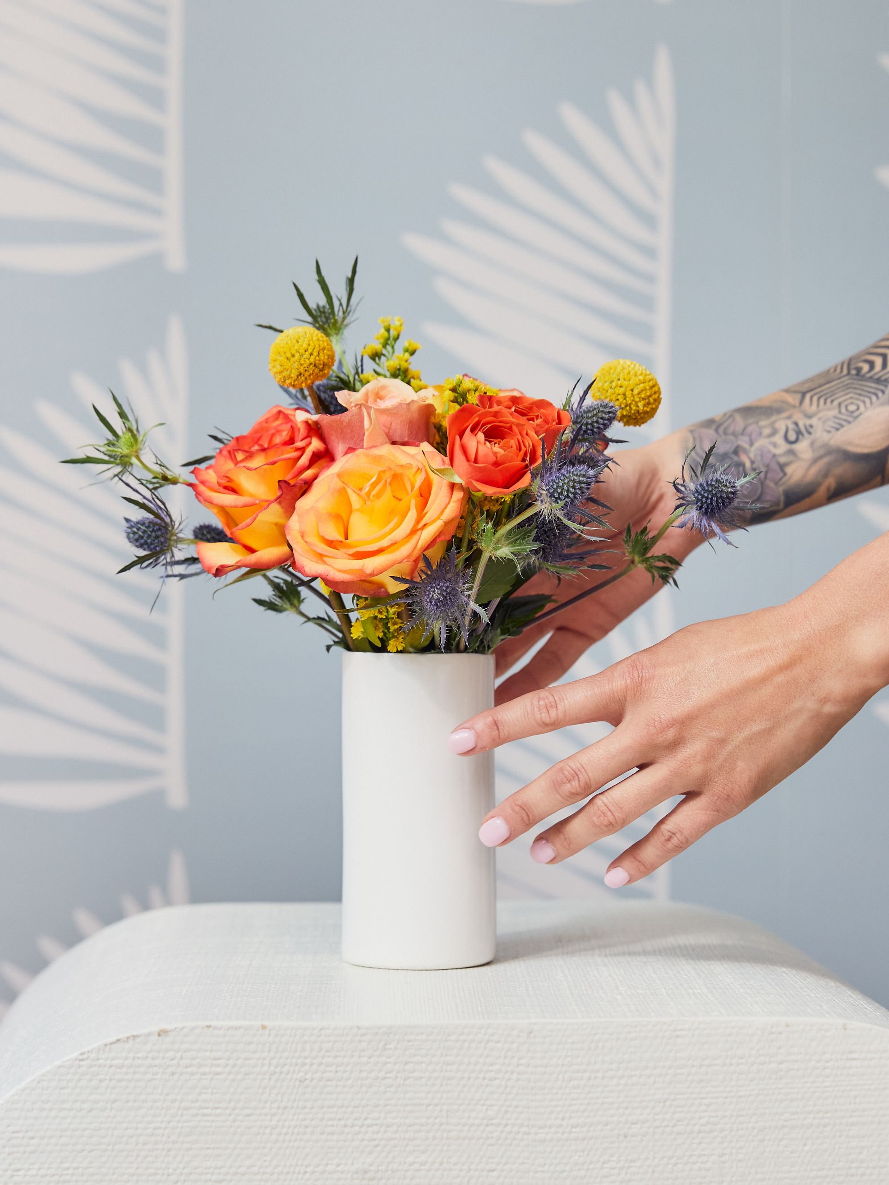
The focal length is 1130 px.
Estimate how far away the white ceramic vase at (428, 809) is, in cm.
74.3
